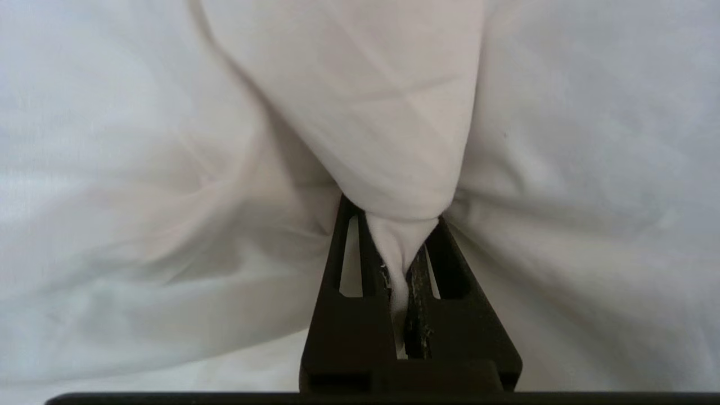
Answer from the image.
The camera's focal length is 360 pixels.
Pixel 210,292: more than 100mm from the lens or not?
yep
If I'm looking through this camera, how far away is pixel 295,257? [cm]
14.1cm
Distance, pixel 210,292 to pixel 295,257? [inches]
1.4in
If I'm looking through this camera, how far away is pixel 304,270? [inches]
5.5in
